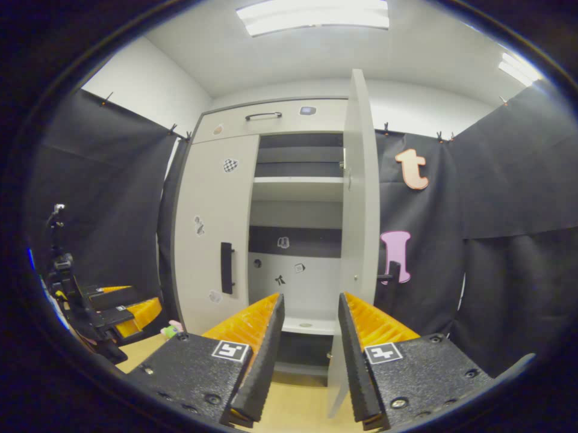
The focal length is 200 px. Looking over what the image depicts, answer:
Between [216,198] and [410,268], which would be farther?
[410,268]

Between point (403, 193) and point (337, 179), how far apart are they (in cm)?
71.5

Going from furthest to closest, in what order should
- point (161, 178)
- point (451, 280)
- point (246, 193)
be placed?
point (161, 178) > point (451, 280) > point (246, 193)

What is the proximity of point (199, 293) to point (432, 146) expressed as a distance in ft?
4.868

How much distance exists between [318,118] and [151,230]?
1.129 m

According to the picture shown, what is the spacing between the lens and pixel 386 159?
98.6cm

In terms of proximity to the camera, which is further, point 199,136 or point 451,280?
point 451,280

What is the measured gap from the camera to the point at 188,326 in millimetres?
476

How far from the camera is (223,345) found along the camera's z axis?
0.218 feet

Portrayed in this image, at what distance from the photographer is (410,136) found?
97.2cm

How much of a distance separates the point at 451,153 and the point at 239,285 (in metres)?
1.425

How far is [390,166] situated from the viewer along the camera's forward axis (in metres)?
0.971

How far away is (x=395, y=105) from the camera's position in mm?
1065

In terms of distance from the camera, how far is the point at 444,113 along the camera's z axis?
913 mm

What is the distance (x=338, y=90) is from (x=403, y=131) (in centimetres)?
73.8

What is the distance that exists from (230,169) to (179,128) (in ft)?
3.736

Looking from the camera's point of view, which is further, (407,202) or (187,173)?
(407,202)

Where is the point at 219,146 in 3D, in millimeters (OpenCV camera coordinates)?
(-222, -246, 539)

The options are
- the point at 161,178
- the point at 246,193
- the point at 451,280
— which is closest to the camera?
the point at 246,193

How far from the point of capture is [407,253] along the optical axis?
870 mm

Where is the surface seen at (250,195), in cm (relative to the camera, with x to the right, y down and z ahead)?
(-10.1, -6.1, 48.9)

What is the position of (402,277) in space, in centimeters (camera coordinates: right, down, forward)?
(60.2, 37.5, 85.7)

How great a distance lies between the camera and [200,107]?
136.9 cm
